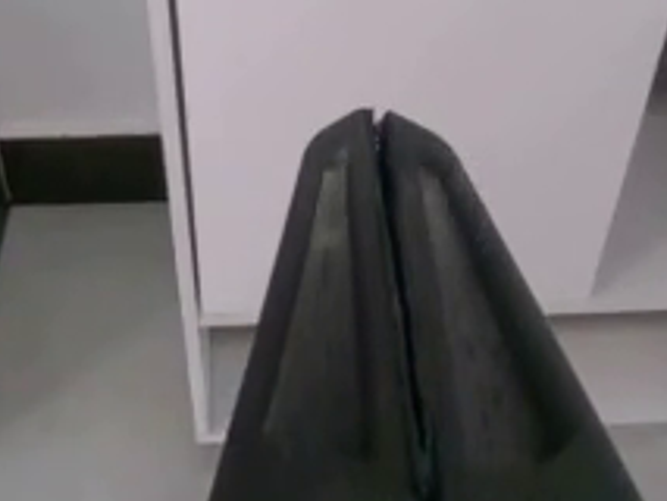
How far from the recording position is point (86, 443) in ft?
1.790

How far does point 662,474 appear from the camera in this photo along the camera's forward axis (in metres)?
0.554

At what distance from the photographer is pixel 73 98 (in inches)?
24.35

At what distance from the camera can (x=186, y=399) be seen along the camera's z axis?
0.568 metres

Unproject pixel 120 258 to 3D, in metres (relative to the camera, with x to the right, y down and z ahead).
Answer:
(-0.135, 0.005, 0.633)

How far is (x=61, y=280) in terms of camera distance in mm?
620

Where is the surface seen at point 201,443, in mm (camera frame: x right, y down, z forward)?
(-72, 103, 550)

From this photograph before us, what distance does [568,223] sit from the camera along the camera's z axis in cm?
44.5

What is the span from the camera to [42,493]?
20.59 inches

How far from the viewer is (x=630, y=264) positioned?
1.650 feet

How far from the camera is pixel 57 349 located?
586 millimetres

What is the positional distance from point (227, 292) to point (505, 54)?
16.7cm

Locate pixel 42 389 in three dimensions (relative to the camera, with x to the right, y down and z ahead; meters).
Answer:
(-0.164, 0.077, 0.565)
